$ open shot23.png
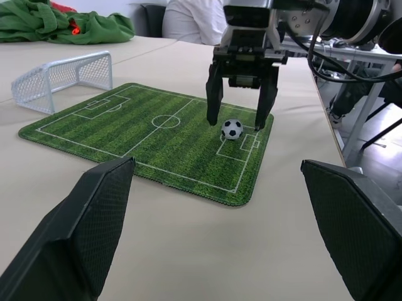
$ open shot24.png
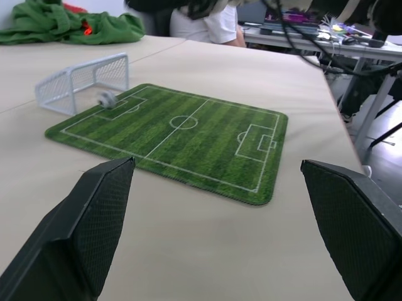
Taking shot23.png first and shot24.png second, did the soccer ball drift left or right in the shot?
left
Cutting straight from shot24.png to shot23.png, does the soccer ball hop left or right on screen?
right
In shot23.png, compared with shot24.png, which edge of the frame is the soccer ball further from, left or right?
left
